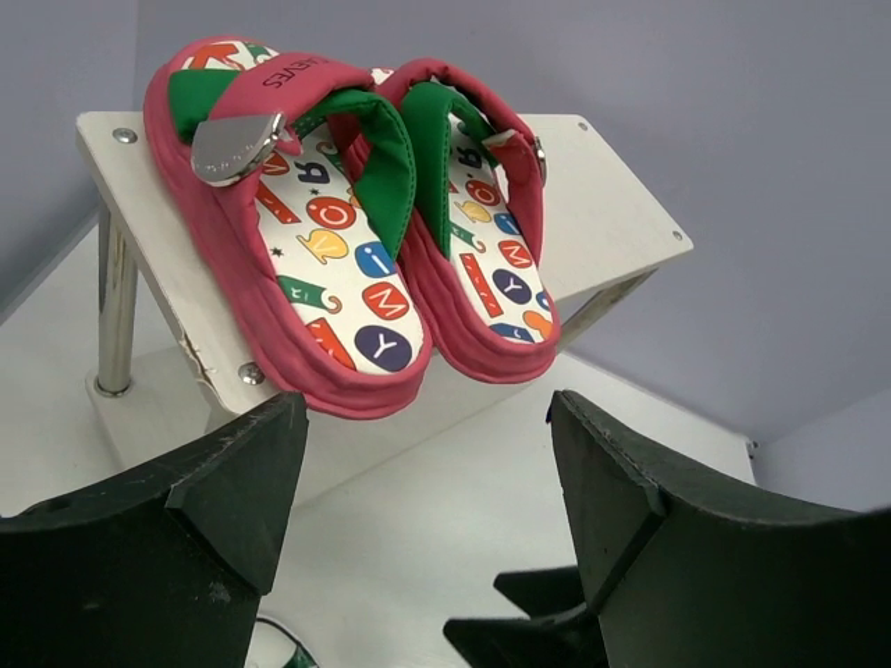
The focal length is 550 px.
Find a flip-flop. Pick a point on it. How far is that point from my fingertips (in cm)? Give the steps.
Where the fingertips would meet: pixel (428, 401), depth ≈ 14.9 cm
Flip-flop: pixel (298, 240), depth ≈ 25.5 cm
Forward = object depth - fingertip depth = 25.5 - 14.9 = 10.6 cm
Right of the fingertips ≈ -6.5 cm
Down from the fingertips ≈ -6.4 cm
Total distance = sqrt(forward^2 + right^2 + down^2) = sqrt(10.6^2 + (-6.5)^2 + (-6.4)^2) = 14.0 cm
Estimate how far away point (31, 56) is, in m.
0.469
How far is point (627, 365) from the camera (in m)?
0.939
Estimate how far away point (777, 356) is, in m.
0.870
